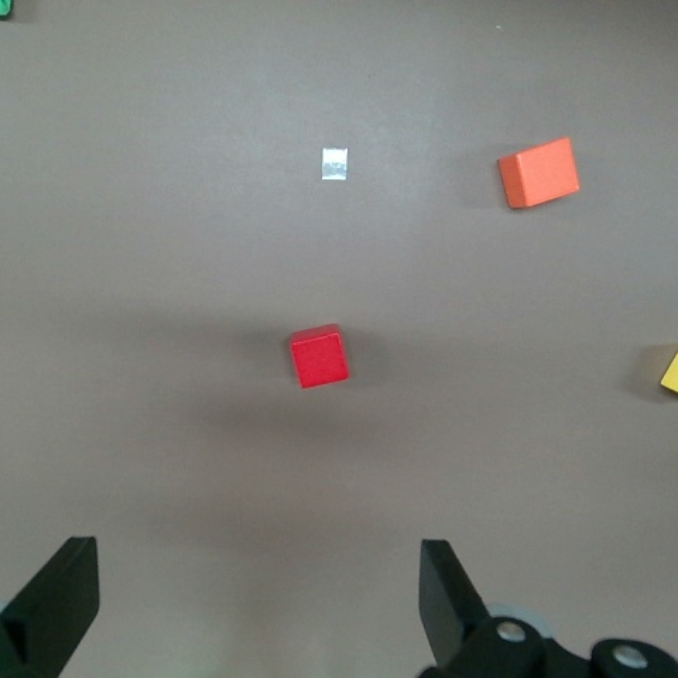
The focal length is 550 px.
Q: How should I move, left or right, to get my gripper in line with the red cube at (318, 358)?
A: Should be right.
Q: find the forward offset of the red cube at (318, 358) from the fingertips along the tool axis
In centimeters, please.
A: Approximately 37.5 cm.
